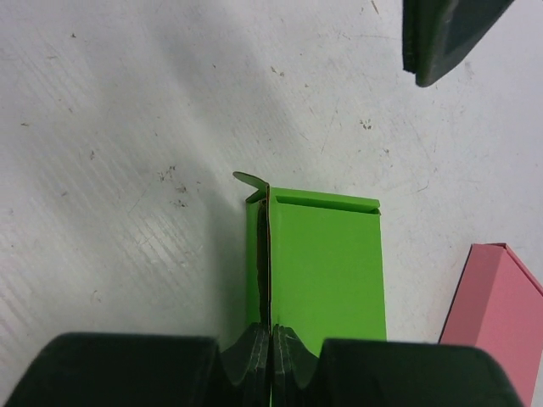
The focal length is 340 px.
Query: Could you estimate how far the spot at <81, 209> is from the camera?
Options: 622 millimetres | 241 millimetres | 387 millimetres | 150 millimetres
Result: 150 millimetres
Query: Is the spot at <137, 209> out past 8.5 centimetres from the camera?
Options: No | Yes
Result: Yes
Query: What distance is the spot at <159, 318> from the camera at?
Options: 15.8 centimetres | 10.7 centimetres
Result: 15.8 centimetres
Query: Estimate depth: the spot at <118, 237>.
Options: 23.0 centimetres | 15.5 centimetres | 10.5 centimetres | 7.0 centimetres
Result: 15.5 centimetres
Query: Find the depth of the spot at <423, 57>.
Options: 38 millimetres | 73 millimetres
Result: 73 millimetres
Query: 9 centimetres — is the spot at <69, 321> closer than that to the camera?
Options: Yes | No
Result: No
